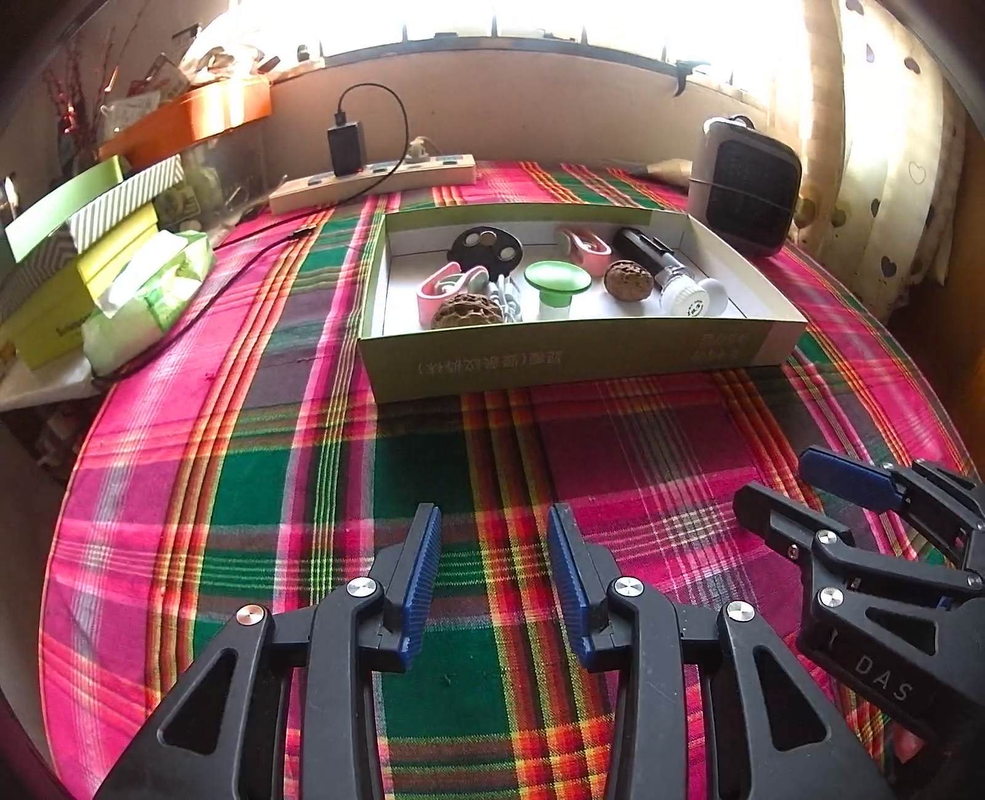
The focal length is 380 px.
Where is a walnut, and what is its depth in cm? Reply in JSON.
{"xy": [463, 309], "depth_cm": 15.7}
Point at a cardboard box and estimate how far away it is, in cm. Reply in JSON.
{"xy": [607, 337], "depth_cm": 15.0}
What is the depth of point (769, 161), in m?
0.218
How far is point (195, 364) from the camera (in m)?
0.183
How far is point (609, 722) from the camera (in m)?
0.083
